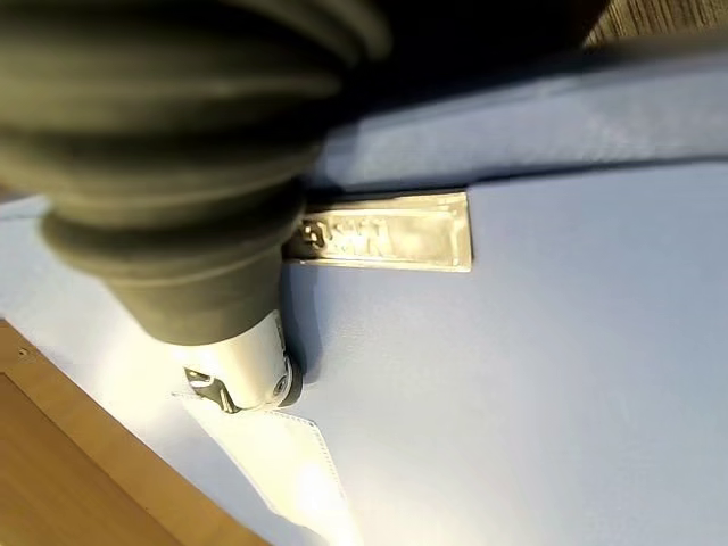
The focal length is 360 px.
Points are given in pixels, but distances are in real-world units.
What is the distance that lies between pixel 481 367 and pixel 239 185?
3.63 inches

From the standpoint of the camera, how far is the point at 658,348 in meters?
0.064

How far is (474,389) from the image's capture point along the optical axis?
12.5 centimetres

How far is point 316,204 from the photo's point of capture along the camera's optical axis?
0.087m

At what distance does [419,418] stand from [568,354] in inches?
2.91

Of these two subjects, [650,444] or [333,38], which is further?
[650,444]

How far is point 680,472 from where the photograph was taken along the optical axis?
10.9 cm

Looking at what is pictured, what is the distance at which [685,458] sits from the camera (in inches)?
3.81

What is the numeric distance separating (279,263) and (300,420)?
0.120 m

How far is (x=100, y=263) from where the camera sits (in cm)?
8.9

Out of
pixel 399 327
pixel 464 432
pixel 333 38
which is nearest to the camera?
pixel 333 38

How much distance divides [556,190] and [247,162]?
5.6 centimetres

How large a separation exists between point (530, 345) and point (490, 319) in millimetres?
12

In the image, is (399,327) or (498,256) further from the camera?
(399,327)

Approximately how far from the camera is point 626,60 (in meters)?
0.039

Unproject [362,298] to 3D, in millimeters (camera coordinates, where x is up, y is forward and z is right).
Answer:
(-3, 115, 6)

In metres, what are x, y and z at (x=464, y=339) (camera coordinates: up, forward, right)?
(-0.015, 0.112, 0.037)

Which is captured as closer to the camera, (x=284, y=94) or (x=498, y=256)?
(x=284, y=94)

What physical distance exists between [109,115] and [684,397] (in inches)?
4.66

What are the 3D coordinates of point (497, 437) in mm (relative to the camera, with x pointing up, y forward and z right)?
(-58, 140, 60)

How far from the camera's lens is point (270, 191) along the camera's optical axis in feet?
0.272

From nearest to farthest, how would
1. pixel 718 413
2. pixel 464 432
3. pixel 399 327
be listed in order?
pixel 718 413 → pixel 399 327 → pixel 464 432

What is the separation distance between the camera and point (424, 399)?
138mm
